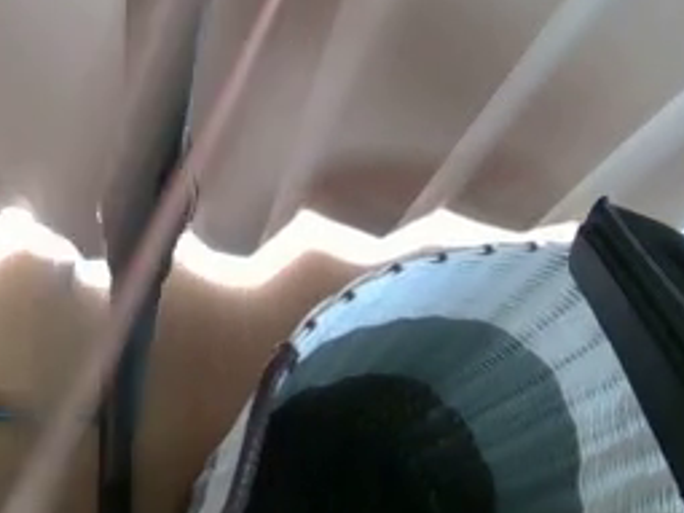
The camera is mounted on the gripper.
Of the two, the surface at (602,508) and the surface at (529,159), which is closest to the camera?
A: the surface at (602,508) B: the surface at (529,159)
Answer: A: the surface at (602,508)
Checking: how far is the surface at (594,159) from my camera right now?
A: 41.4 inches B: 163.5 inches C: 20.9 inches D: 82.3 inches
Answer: A: 41.4 inches
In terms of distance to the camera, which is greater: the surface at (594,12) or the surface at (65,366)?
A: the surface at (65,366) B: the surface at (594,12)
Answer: A: the surface at (65,366)
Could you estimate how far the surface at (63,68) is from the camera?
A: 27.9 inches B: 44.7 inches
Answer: A: 27.9 inches
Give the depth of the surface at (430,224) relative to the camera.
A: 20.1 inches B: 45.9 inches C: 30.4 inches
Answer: B: 45.9 inches
